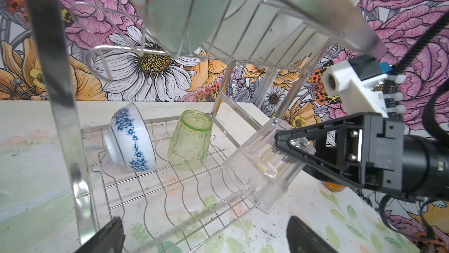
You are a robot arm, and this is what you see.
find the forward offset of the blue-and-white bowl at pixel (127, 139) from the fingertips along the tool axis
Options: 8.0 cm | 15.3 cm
15.3 cm
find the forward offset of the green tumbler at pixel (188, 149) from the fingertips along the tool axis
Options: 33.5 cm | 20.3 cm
20.3 cm
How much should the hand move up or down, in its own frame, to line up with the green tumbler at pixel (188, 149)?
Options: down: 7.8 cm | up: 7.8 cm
down: 7.8 cm
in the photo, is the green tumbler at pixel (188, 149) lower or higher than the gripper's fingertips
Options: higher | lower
higher
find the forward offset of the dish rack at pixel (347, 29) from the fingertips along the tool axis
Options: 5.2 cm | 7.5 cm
5.2 cm
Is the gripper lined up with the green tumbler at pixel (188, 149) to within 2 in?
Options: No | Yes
No
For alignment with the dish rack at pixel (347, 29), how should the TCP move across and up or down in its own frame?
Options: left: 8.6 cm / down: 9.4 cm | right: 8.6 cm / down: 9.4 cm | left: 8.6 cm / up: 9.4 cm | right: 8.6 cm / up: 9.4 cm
right: 8.6 cm / up: 9.4 cm
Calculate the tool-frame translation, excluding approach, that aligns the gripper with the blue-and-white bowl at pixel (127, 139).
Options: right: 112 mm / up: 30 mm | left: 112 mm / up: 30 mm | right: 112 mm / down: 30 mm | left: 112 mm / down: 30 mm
left: 112 mm / down: 30 mm
